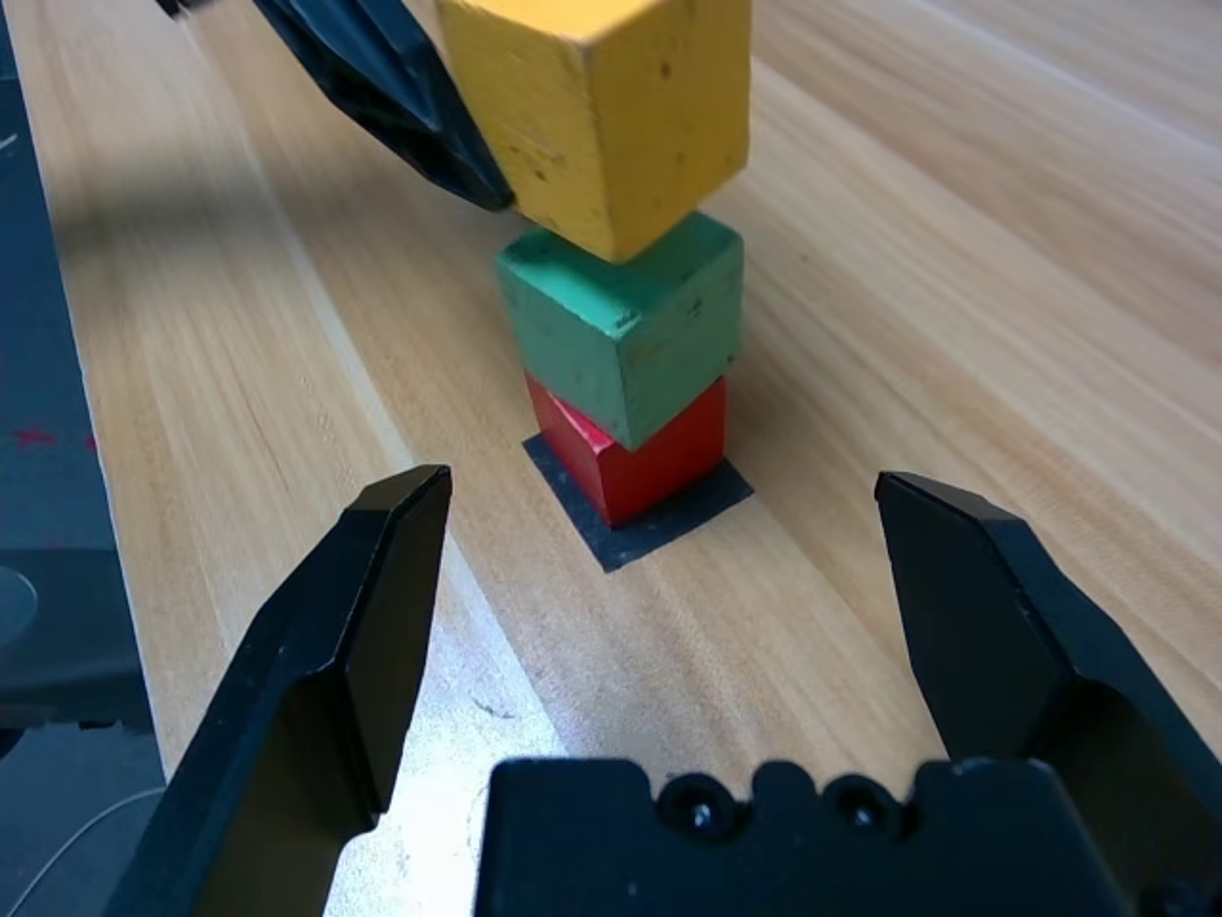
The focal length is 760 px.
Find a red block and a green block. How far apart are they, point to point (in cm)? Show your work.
Red block: at (621, 482), depth ≈ 20.1 cm
Green block: at (631, 339), depth ≈ 15.8 cm
Difference across the image ≈ 3.1 cm
Depth difference = 20.1 - 15.8 = 4.3 cm
Distance = √(difference across the image² + depth difference²) = √(3.1² + 4.3²) = 5.3 cm
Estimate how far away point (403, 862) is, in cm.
17.1
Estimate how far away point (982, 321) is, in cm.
24.4
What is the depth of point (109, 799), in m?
0.95
